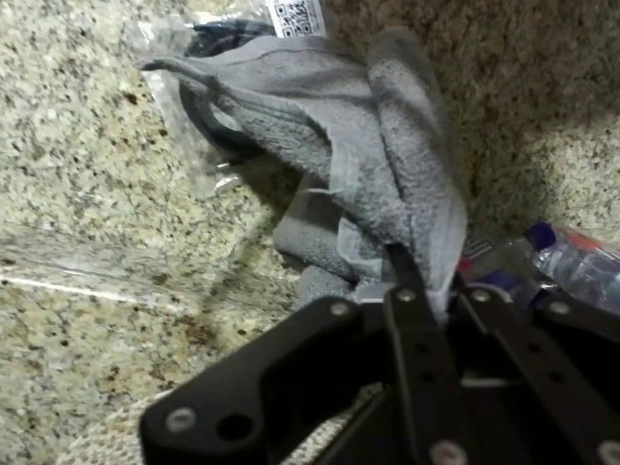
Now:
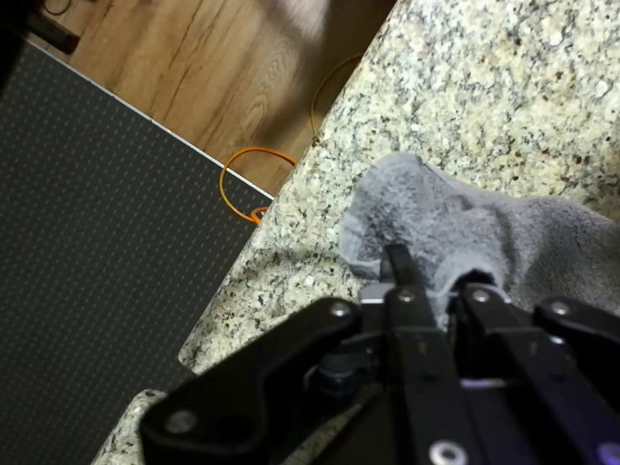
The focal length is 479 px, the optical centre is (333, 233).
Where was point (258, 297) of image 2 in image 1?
[13, 145]
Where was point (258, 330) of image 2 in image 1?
[29, 176]
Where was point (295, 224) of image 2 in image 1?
[12, 62]
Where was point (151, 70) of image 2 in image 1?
out of view
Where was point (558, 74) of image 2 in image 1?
out of view
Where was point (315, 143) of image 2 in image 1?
out of view
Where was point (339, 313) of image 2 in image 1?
on the gripper
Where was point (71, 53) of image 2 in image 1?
out of view
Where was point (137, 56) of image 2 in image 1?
out of view
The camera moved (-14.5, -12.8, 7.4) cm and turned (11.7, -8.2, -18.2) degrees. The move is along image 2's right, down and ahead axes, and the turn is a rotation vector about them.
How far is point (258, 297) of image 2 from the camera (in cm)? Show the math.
Match in image 1: (13, 145)
Lens distortion: small
Without the rotation = (13, 145) rotated by (-11.7, 8.2, 18.2) degrees = (135, 170)
Shift in y = 170 − 297 = -127 px
Pixels from centre = 170 − 233 = -63 px
Depth = (focal length × move down − pixels from centre × move ahead) / shift = (479 × (-12.8) − (-63) × 7.4) / (-127) = (-6131.2 − (-466.2)) / (-127) = -5665 / (-127) = 44.6 cm
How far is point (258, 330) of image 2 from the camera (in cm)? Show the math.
Match in image 1: (29, 176)
Lens distortion: small
Without the rotation = (29, 176) rotated by (-11.7, 8.2, 18.2) degrees = (136, 200)
Shift in y = 200 − 330 = -130 px
Pixels from centre = 200 − 233 = -33 px
Depth = (focal length × move down − pixels from centre × move ahead) / shift = (479 × (-12.8) − (-33) × 7.4) / (-130) = (-6131.2 − (-244.2)) / (-130) = -5887 / (-130) = 45.3 cm
